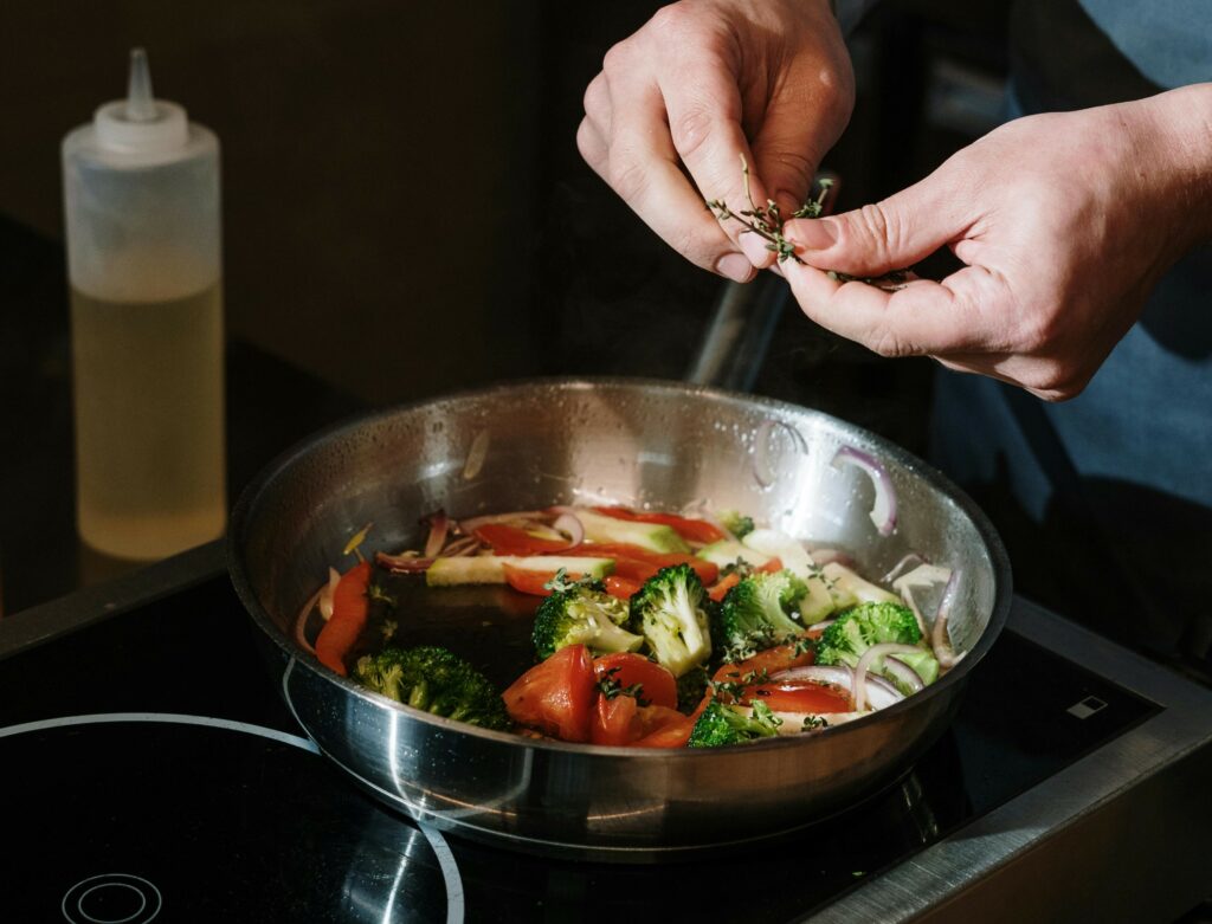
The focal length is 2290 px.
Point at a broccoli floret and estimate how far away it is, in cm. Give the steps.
Location: (434, 684)
Endpoints: (359, 659), (508, 715)
Size in the image = sqrt((508 - 359)**2 + (715 - 659)**2) = 159 px
Actual size ~ 5.1 cm
Depth = focal length * actual size / size in the image = 2290 * 5.1 / 159 = 73.5 cm
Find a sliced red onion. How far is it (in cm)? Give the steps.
Location: (844, 682)
Endpoints: (772, 673), (903, 696)
Size in the image = sqrt((903 - 772)**2 + (696 - 673)**2) = 133 px
Actual size ~ 4.5 cm
Depth = focal length * actual size / size in the image = 2290 * 4.5 / 133 = 77.5 cm
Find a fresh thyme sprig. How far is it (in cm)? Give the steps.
Location: (774, 224)
Endpoints: (709, 200), (903, 288)
Size in the image = sqrt((903 - 709)**2 + (288 - 200)**2) = 213 px
Actual size ~ 7.1 cm
Depth = focal length * actual size / size in the image = 2290 * 7.1 / 213 = 76.3 cm
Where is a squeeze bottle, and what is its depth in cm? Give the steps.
Location: (147, 324)
Endpoints: (136, 49), (154, 557)
Size in the image = sqrt((154 - 136)**2 + (557 - 49)**2) = 508 px
Actual size ~ 23.1 cm
Depth = focal length * actual size / size in the image = 2290 * 23.1 / 508 = 104.1 cm
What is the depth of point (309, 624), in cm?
81.7
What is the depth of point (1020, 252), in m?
0.73
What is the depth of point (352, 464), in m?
0.86
